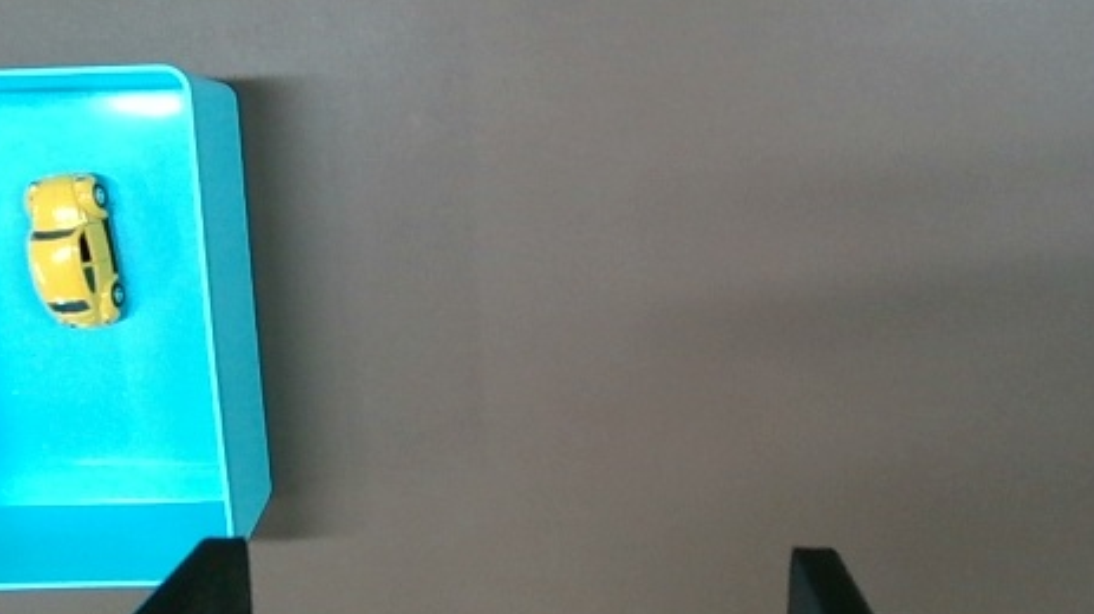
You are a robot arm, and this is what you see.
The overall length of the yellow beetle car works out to 10.3 centimeters.
